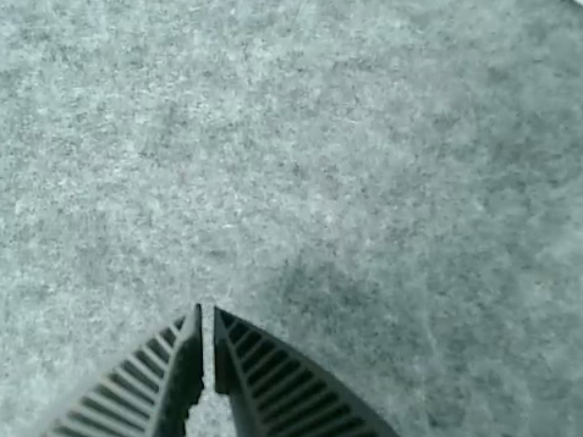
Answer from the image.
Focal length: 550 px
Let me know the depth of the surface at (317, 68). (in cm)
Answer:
15.8 cm.
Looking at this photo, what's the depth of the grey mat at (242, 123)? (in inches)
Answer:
6.2 in.
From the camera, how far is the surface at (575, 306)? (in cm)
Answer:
14.9 cm.
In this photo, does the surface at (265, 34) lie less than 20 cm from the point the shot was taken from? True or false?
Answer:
True.
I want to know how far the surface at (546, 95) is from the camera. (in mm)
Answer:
157 mm.
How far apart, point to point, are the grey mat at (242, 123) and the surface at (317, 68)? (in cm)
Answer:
2.6 cm.
